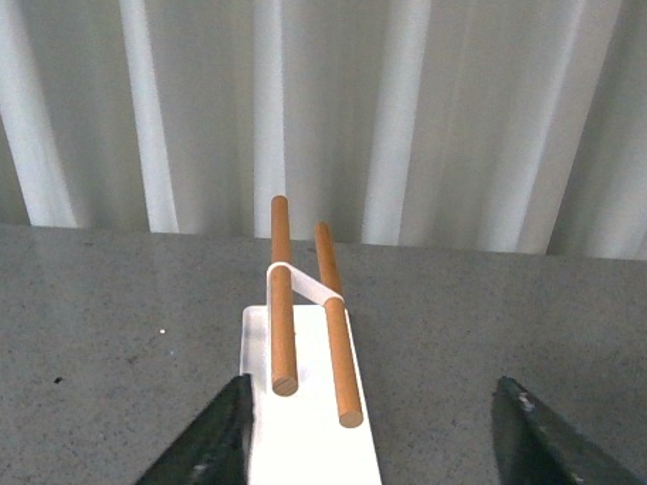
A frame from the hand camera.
depth diff the spot at pixel (427, 43) - the white tray at pixel (308, 478): 21.0 cm
depth diff the spot at pixel (352, 20) - the spot at pixel (521, 370): 10.1 cm
depth diff the spot at pixel (461, 390) - the spot at pixel (405, 482): 9.3 cm
camera-to-spot at pixel (527, 6) distance: 61.5 cm
sensor-to-spot at pixel (29, 149) distance: 67.8 cm
real distance the spot at pixel (427, 43) to the white tray at pixel (308, 478): 44.9 cm
